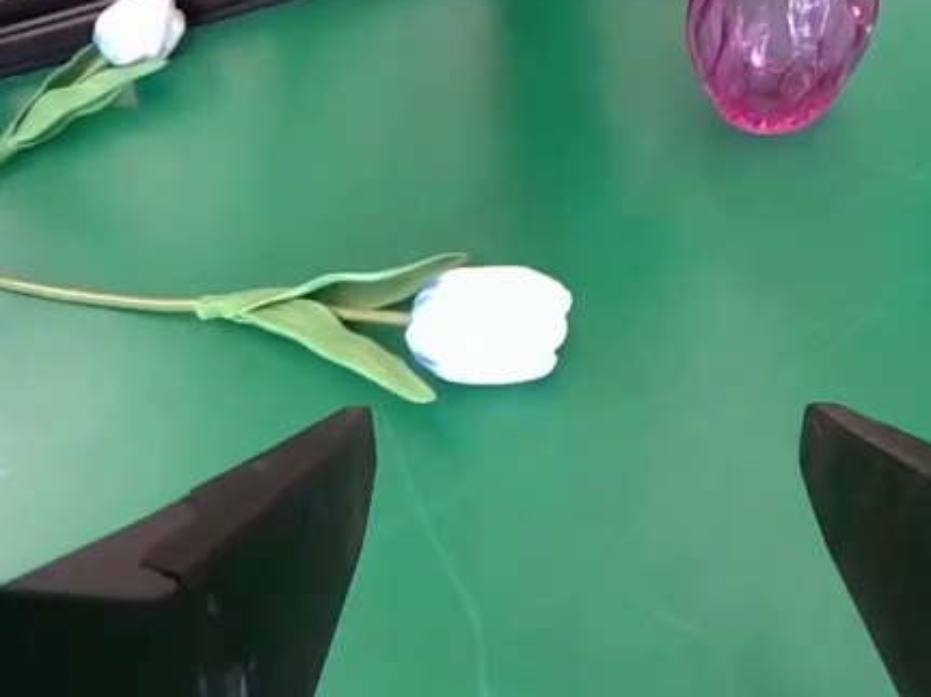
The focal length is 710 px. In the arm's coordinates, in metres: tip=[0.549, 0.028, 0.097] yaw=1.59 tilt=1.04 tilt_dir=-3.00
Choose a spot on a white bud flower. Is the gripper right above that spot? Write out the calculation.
White bud flower: at (487, 326)
Going straight down, the gripper lands at: (633, 610)
Gap right in the picture ≈ -0.034 m
Gap up in the picture ≈ 0.077 m
Picture right, in the arm's axes = (cos(yaw), sin(yaw)) = (cos(1.59), sin(1.59)) = (-0.019, 1.000)
Picture up, in the arm's axes = (-sin(yaw), cos(yaw)) = (-1.000, -0.019)
Move = gap right * picture right + gap up * picture up = -0.034 * (-0.019, 1.000) + 0.077 * (-1.000, -0.019) = (-0.076, -0.035) m
Target = tip + move = (0.549, 0.028) + (-0.076, -0.035) = (0.473, -0.007) m
Distance to move = sqrt((-0.076)^2 + (-0.035)^2) = 0.084 m
Lined up (within 0.02 m)? 0.084 >= 0.02, so no
